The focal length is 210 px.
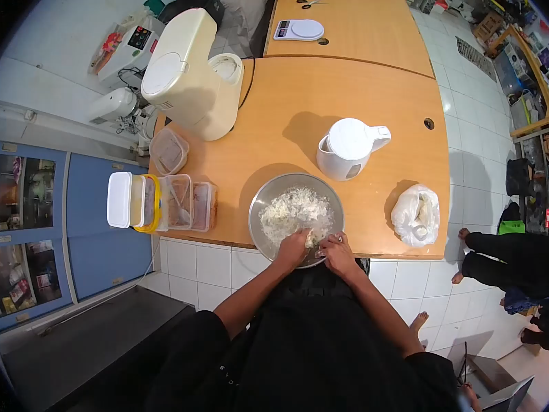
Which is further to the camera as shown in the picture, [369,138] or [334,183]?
[334,183]

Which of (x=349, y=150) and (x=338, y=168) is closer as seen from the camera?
(x=349, y=150)

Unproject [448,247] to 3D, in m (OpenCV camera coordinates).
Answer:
(1.329, 0.308, 1.182)

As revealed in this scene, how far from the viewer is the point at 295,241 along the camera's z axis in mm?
563

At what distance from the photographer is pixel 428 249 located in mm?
589

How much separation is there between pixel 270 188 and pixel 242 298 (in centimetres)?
35.3

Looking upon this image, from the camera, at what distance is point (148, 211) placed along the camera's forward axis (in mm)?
577

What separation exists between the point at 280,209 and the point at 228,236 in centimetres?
20.3

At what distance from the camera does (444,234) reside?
0.58m

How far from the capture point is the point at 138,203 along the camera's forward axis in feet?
1.75

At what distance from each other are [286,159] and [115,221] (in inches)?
22.41

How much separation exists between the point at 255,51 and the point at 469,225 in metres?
2.04

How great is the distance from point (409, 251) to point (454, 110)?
1.56 m

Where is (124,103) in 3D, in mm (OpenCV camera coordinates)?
(-907, -620, 913)

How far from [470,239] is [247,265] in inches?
70.19

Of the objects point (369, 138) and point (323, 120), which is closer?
point (369, 138)

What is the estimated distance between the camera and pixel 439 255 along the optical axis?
0.58 meters

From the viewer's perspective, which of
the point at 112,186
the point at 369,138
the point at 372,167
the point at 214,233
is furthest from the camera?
the point at 214,233

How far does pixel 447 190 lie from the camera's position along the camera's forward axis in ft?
1.91

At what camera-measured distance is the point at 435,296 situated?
1.17 meters

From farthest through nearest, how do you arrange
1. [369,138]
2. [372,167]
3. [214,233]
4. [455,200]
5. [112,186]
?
[455,200] → [214,233] → [372,167] → [112,186] → [369,138]

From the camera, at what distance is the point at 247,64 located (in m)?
0.70

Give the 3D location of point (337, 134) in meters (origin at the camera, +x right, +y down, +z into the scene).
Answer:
(0.142, -0.165, 0.450)
